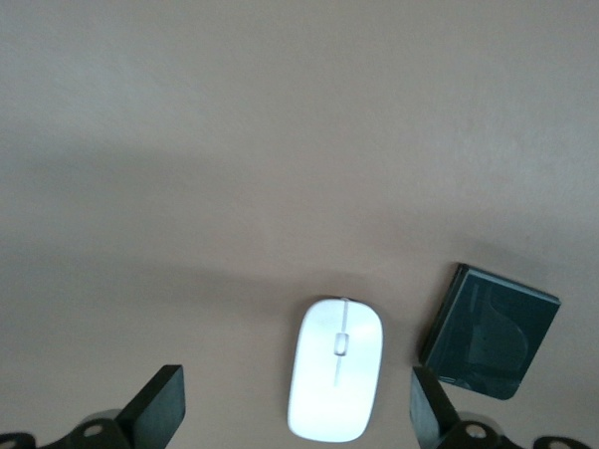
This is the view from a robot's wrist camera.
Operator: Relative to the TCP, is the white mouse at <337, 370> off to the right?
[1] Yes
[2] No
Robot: 1
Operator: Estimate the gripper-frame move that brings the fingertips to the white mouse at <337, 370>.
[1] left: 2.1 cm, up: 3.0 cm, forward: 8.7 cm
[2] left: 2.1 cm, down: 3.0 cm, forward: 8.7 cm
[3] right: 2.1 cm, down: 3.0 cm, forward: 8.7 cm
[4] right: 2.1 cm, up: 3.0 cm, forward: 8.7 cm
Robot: 3
